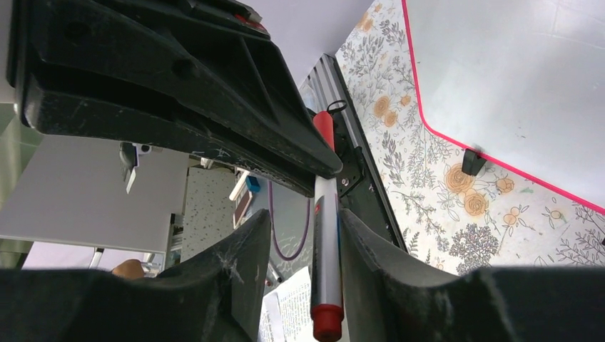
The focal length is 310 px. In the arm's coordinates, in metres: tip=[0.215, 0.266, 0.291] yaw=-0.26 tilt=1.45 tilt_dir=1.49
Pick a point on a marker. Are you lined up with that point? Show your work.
Marker: at (326, 290)
Going straight down, the gripper lands at: (558, 269)
Gap right in the picture: about 0.035 m (as if seen from straight overhead; perspective puts the point's pixel left of the landing spot)
Gap up in the picture: about -0.040 m
Picture right, in the arm's axes = (cos(yaw), sin(yaw)) = (cos(-0.26), sin(-0.26)) = (0.966, -0.257)
Picture up, in the arm's axes = (-sin(yaw), cos(yaw)) = (0.257, 0.966)
Move = gap right * picture right + gap up * picture up = 0.035 * (0.966, -0.257) + (-0.040) * (0.257, 0.966) = (0.024, -0.048) m
Target = tip + move = (0.215, 0.266) + (0.024, -0.048) = (0.239, 0.218) m
Distance to move = sqrt(0.024^2 + (-0.048)^2) = 0.054 m
Lined up (within 0.02 m)? 0.054 >= 0.02, so no
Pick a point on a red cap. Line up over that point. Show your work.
Red cap: at (326, 313)
Going straight down, the gripper lands at: (558, 269)
Gap right in the picture: about 0.036 m (as if seen from straight overhead; perspective puts the point's pixel left of the landing spot)
Gap up in the picture: about -0.047 m
Picture right, in the arm's axes = (cos(yaw), sin(yaw)) = (cos(-0.26), sin(-0.26)) = (0.966, -0.257)
Picture up, in the arm's axes = (-sin(yaw), cos(yaw)) = (0.257, 0.966)
Move = gap right * picture right + gap up * picture up = 0.036 * (0.966, -0.257) + (-0.047) * (0.257, 0.966) = (0.023, -0.055) m
Target = tip + move = (0.215, 0.266) + (0.023, -0.055) = (0.238, 0.211) m
Distance to move = sqrt(0.023^2 + (-0.055)^2) = 0.060 m
Lined up before moving (within 0.02 m)? 0.060 >= 0.02, so no
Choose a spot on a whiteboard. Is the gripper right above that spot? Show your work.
Whiteboard: at (509, 55)
Going straight down, the gripper lands at: (558, 269)
Gap right in the picture: about 0.059 m (as if seen from straight overhead; perspective puts the point's pixel left of the landing spot)
Gap up in the picture: about 0.159 m
Picture right, in the arm's axes = (cos(yaw), sin(yaw)) = (cos(-0.26), sin(-0.26)) = (0.966, -0.257)
Picture up, in the arm's axes = (-sin(yaw), cos(yaw)) = (0.257, 0.966)
Move = gap right * picture right + gap up * picture up = 0.059 * (0.966, -0.257) + 0.159 * (0.257, 0.966) = (0.098, 0.138) m
Target = tip + move = (0.215, 0.266) + (0.098, 0.138) = (0.313, 0.404) m
Distance to move = sqrt(0.098^2 + 0.138^2) = 0.169 m
Lined up (within 0.02 m)? 0.169 >= 0.02, so no
